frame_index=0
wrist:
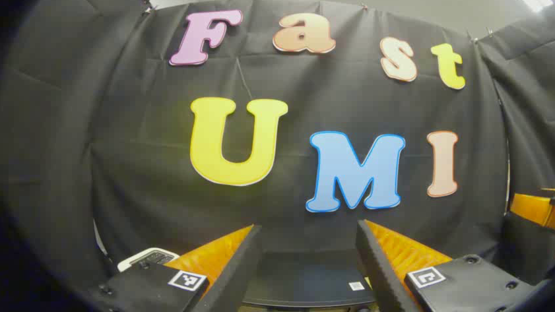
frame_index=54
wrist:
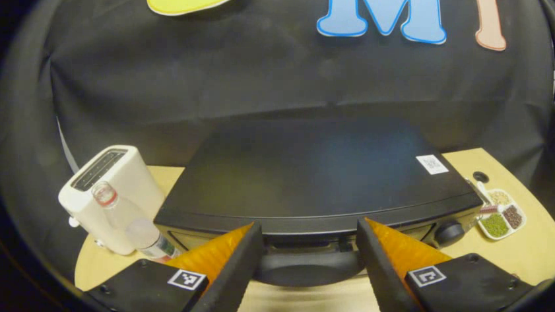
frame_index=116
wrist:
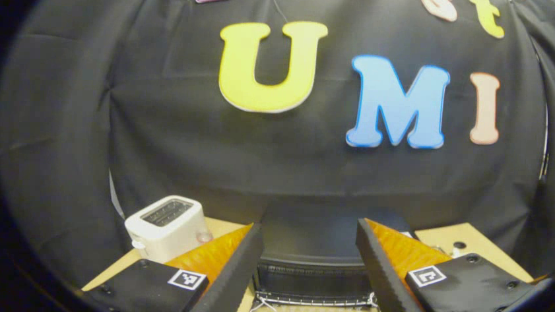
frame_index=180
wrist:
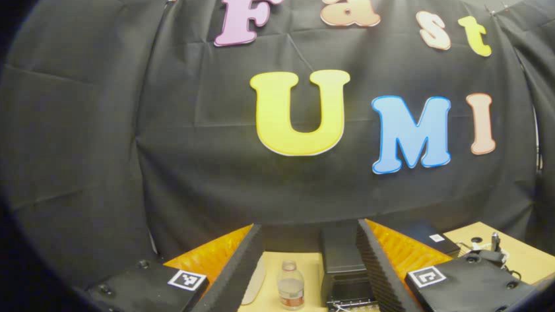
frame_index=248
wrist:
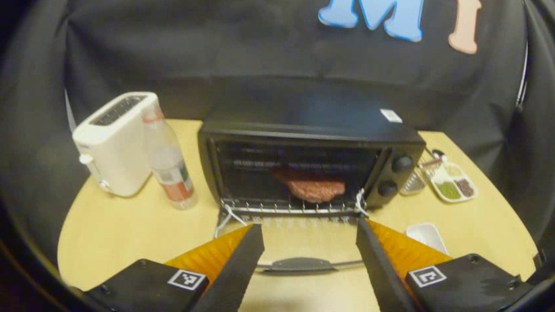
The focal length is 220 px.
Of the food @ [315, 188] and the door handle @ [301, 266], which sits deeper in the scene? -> The food.
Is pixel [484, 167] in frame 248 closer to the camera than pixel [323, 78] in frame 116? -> No.
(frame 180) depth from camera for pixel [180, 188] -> Approx. 81.9 cm.
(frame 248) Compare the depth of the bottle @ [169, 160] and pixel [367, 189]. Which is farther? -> Pixel [367, 189].
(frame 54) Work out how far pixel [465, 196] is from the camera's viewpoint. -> Approx. 15.6 cm.
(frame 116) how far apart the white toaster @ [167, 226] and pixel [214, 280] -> Approx. 43.9 cm.
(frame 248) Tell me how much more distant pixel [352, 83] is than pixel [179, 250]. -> Approx. 25.8 cm.
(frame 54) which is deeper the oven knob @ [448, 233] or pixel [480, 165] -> Pixel [480, 165].
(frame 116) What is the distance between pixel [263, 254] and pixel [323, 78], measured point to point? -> Approx. 54.7 cm.
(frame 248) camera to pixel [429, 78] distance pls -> Approx. 53.9 cm.
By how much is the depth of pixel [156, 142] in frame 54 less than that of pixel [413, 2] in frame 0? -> 74.9 cm.
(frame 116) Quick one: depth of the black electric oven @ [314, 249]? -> Approx. 35.9 cm.
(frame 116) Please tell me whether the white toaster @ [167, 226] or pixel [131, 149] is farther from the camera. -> Pixel [131, 149].
